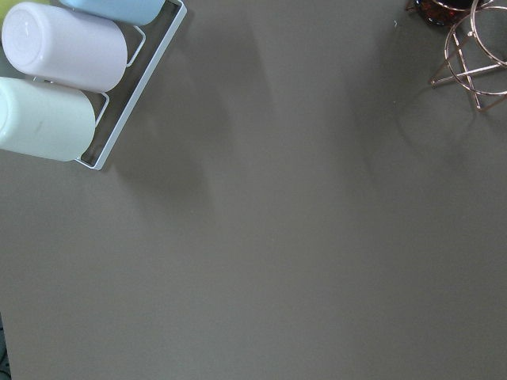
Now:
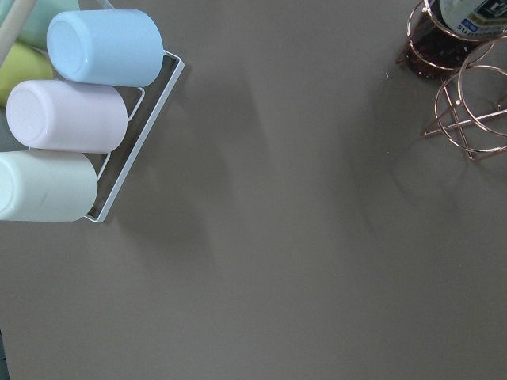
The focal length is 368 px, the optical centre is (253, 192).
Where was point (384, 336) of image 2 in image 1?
[384, 287]
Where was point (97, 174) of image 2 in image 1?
[96, 118]
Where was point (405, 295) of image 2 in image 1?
[406, 246]
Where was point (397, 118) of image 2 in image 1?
[404, 67]
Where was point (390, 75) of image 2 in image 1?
[399, 23]
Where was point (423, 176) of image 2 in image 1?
[429, 126]
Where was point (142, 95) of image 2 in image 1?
[142, 40]
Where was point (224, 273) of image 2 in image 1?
[223, 223]
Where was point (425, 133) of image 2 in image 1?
[433, 81]
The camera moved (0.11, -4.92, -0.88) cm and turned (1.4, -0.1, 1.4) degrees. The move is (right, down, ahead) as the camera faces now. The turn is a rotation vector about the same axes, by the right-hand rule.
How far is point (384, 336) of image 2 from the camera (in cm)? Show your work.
Same point in image 1: (384, 287)
Lens distortion: small
Corrected for the turn = (384, 287) rotated by (-1.4, 0.1, -1.4) degrees = (388, 293)
Shift in y = 293 - 336 = -43 px
Pixels from centre = 293 - 192 = 101 px
Depth = (focal length · move down - pixels from centre · move ahead) / shift = (368 · (-4.92) - 101 · (-0.88)) / (-43) = (-1810.56 - (-88.88)) / (-43) = -1721.68 / (-43) = 40.0 cm
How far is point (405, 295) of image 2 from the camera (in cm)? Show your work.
Same point in image 1: (406, 246)
Lens distortion: small
Corrected for the turn = (406, 246) rotated by (-1.4, 0.1, -1.4) degrees = (409, 251)
Shift in y = 251 - 295 = -44 px
Pixels from centre = 251 - 192 = 59 px
Depth = (focal length · move down - pixels from centre · move ahead) / shift = (368 · (-4.92) - 59 · (-0.88)) / (-44) = (-1810.56 - (-51.92)) / (-44) = -1758.64 / (-44) = 40.0 cm
